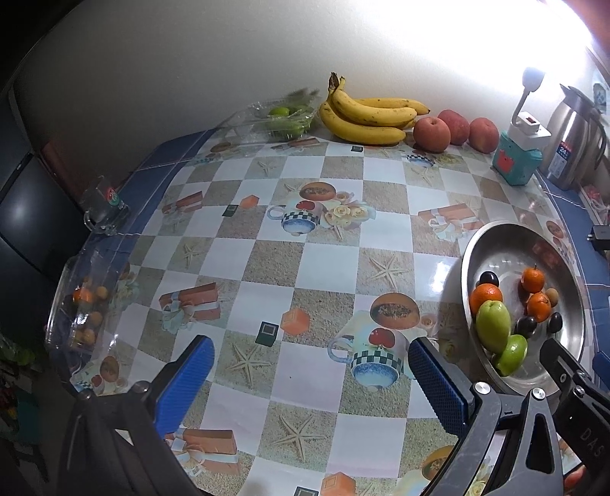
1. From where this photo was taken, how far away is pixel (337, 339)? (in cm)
22.7 centimetres
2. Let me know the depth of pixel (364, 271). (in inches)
10.3 inches
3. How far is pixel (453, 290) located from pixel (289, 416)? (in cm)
22.3 centimetres
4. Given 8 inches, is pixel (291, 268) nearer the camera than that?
nope
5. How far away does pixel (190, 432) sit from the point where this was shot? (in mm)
184 millimetres
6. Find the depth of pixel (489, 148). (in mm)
338 millimetres
